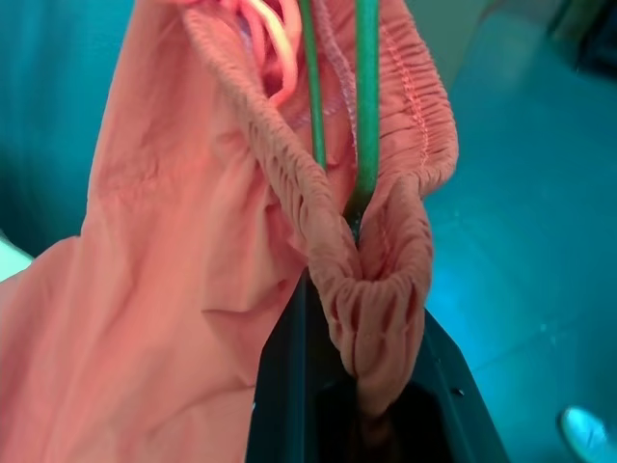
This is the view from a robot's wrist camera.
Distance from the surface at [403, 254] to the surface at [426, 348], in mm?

~16mm

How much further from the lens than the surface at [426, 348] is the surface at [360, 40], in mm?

~25mm

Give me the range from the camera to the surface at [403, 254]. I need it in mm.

~64mm

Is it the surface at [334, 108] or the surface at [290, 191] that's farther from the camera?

the surface at [334, 108]

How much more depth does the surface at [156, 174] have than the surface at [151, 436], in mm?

~30mm

